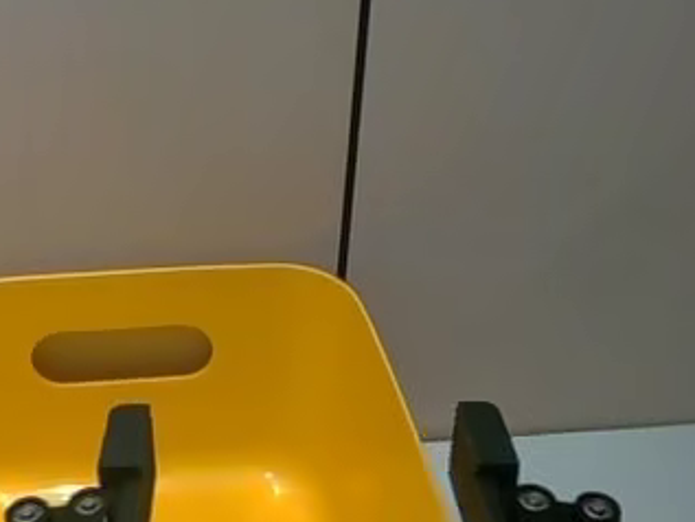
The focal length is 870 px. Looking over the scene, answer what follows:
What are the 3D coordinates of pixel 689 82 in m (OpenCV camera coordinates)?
(0.136, -0.072, 0.362)

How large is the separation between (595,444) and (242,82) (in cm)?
27.6

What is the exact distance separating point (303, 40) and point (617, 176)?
0.152 metres

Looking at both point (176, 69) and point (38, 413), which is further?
point (38, 413)

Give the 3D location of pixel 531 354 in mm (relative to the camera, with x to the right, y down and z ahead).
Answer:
(90, 46, 438)

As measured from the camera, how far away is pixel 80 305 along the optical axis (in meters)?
0.361

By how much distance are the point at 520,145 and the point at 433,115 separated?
42 millimetres

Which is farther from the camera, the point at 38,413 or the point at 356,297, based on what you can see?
the point at 38,413

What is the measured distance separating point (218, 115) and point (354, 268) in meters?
0.098

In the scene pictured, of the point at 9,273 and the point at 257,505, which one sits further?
the point at 257,505

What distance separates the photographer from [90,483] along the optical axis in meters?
0.408

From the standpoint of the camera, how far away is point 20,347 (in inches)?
14.36

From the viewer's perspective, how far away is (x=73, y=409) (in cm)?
38.9

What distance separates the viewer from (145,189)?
0.345 meters

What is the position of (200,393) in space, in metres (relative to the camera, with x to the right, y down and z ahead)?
(-0.069, 0.062, 0.400)

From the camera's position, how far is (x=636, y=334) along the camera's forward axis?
0.443 metres

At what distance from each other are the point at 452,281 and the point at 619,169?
0.281 ft

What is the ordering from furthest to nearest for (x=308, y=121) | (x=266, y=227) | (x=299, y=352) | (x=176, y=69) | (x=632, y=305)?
(x=632, y=305), (x=299, y=352), (x=266, y=227), (x=308, y=121), (x=176, y=69)

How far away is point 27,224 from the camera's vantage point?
0.343 metres

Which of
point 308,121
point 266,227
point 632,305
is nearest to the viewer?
point 308,121

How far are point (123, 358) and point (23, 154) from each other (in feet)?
0.366

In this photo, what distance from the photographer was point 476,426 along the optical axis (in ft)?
0.536

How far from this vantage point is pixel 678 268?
42.1 centimetres
